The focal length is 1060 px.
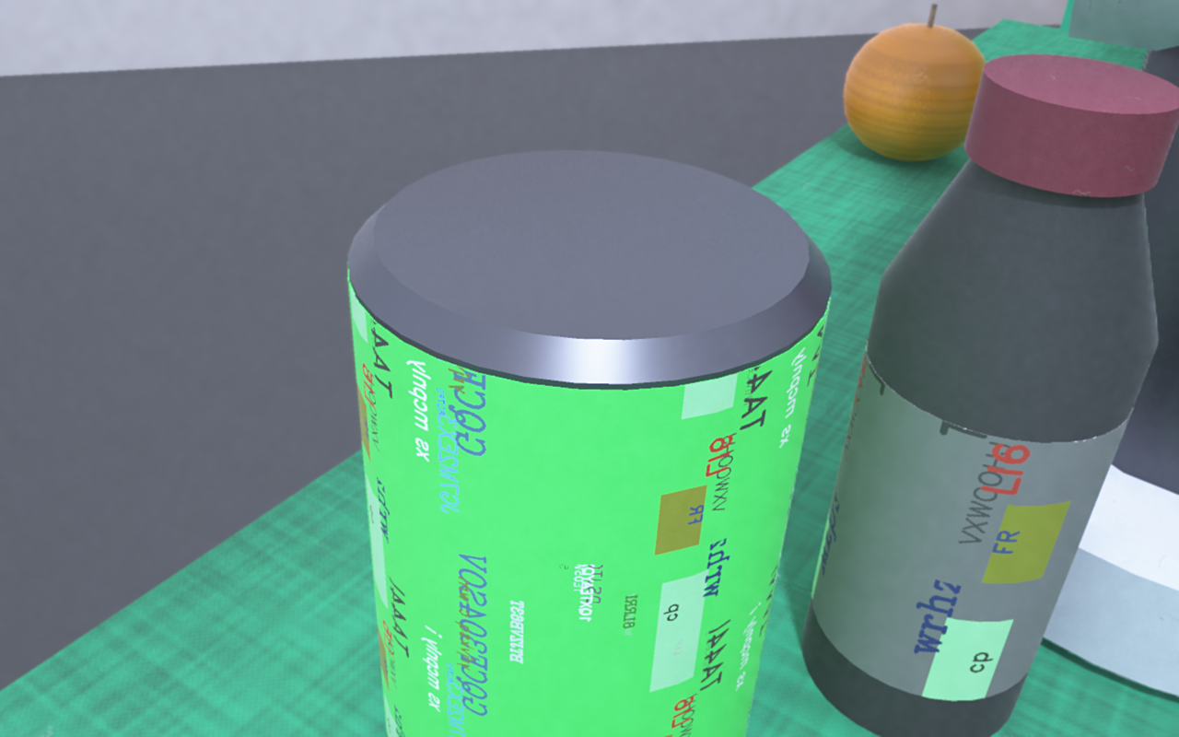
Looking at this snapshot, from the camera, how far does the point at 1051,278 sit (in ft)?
0.542

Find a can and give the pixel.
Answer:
(579,441)

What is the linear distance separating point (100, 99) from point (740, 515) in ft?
10.326

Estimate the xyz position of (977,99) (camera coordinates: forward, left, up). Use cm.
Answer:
(17.0, -6.3, 4.3)

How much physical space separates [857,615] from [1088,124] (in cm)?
10.3

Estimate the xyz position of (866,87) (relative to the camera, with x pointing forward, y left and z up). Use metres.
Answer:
(0.474, -0.124, 0.126)

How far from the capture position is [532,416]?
5.37 inches

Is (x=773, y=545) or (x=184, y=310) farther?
(x=184, y=310)

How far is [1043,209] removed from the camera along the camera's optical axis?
0.164m

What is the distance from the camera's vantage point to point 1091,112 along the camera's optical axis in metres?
0.154

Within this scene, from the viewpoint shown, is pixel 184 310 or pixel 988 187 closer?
pixel 988 187

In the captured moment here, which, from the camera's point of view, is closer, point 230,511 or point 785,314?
point 785,314

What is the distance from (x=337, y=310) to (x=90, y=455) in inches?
21.29

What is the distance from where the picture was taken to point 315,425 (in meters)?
1.678

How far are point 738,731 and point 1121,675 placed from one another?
0.097 metres

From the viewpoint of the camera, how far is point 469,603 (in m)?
0.159

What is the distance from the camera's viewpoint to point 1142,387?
0.761 feet

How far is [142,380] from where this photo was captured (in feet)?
5.772
